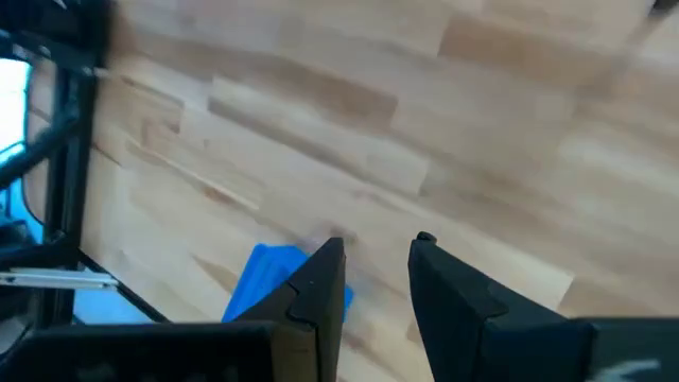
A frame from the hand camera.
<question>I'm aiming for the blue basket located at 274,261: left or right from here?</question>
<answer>Left.</answer>
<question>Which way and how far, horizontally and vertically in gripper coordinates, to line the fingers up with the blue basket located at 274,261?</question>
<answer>Left: 80mm, down: 125mm.</answer>
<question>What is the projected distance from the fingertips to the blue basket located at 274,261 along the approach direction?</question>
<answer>Approximately 194mm.</answer>
